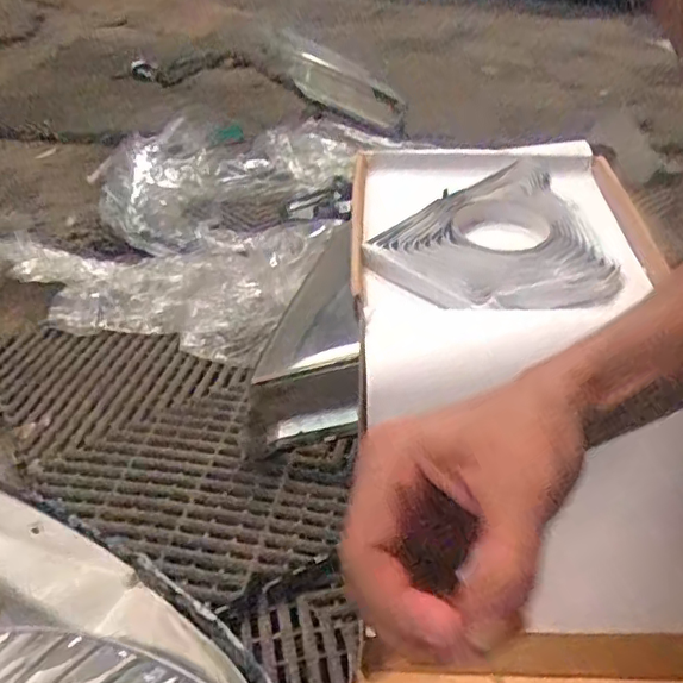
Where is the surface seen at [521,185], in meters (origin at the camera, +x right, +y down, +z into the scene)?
(0.156, -0.135, 0.583)

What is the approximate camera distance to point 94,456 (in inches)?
21.08

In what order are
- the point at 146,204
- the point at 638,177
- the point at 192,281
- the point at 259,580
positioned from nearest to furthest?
the point at 259,580
the point at 192,281
the point at 146,204
the point at 638,177

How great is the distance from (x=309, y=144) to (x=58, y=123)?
82.8 centimetres

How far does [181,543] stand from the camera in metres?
0.464

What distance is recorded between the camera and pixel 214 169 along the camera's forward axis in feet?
3.158

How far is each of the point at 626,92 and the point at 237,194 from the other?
0.761m

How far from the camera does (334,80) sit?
1.075 meters

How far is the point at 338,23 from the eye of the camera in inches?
52.58

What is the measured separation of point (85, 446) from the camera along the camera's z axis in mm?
545

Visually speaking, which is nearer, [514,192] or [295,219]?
[514,192]

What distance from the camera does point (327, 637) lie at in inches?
16.94

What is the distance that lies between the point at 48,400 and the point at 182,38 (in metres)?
1.785

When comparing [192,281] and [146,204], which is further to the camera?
[146,204]

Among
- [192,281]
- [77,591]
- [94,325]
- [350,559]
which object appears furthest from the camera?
[192,281]

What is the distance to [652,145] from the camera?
3.648ft

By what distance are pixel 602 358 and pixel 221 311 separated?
0.449 m

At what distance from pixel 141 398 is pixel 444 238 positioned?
0.295 meters

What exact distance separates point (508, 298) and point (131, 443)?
1.041 feet

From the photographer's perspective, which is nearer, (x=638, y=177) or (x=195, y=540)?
(x=195, y=540)

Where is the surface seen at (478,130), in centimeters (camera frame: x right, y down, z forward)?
(24.0, -36.9, 117.7)

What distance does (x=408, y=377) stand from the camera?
1.406 feet

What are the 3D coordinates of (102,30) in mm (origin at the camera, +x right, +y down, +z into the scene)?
(-567, -739, 1600)
